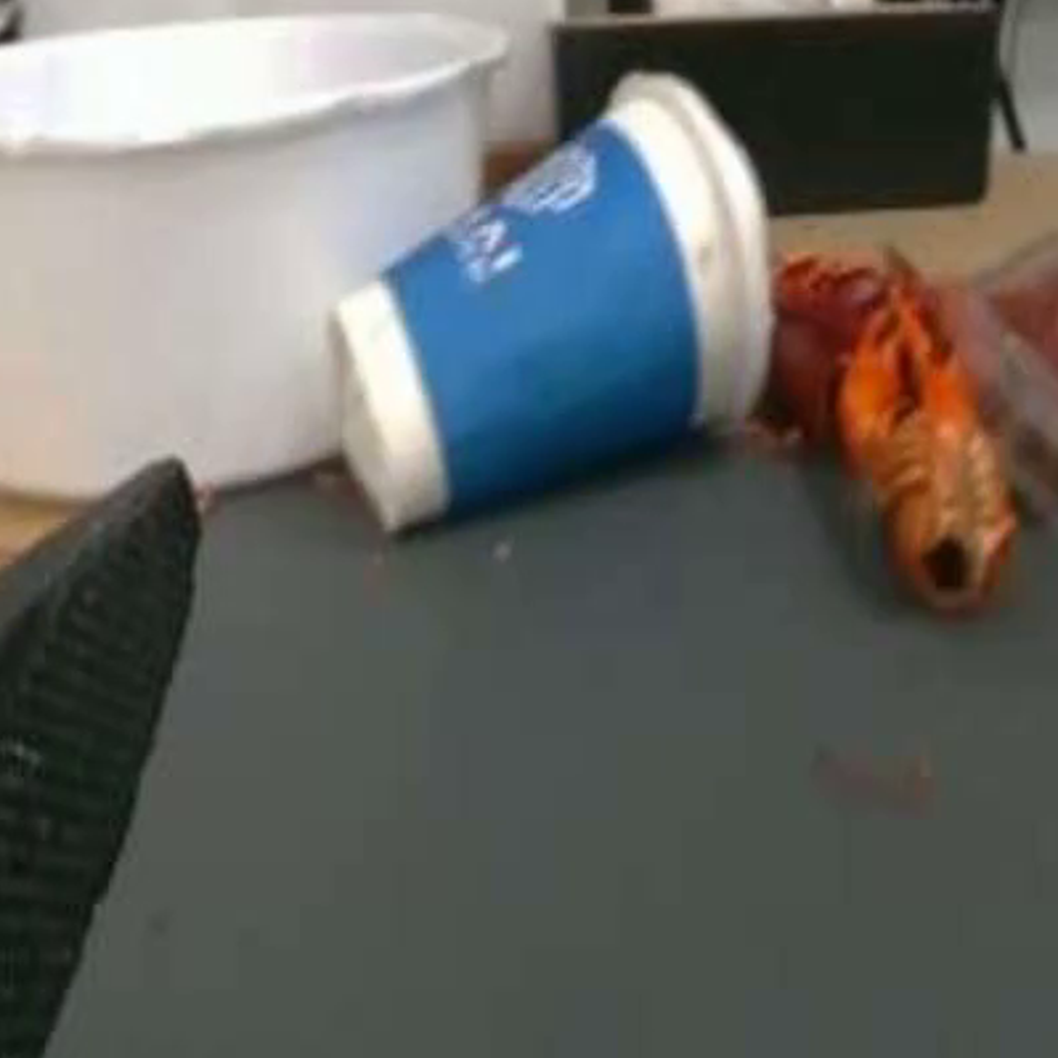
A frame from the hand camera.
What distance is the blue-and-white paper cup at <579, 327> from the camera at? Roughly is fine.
37 centimeters.
